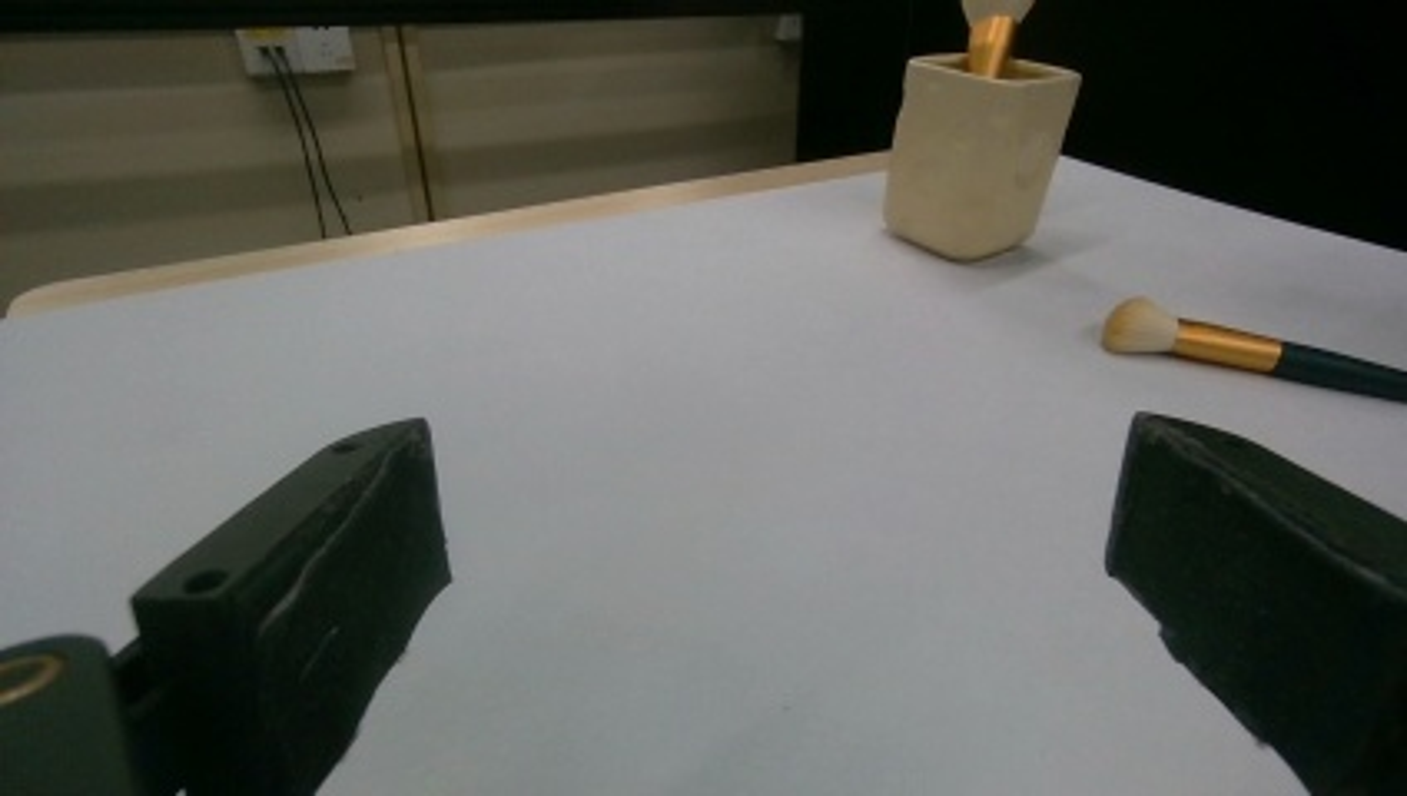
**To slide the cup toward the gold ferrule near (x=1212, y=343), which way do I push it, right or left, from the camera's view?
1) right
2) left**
1

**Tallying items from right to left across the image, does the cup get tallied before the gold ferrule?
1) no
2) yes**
1

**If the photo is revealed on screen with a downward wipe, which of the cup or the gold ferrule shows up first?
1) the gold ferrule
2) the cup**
2

